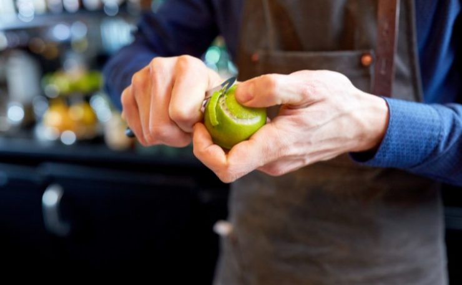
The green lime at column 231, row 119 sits 572 mm from the camera.
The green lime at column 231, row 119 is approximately 54 mm in width.
